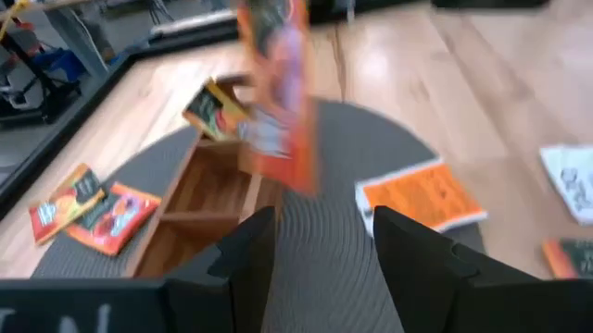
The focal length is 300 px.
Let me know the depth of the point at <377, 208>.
approximately 4.1in
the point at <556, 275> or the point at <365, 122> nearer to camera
the point at <556, 275>
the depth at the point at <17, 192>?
approximately 13.8in
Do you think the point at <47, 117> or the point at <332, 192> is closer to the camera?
the point at <332, 192>
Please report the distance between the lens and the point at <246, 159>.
approximately 10.7in
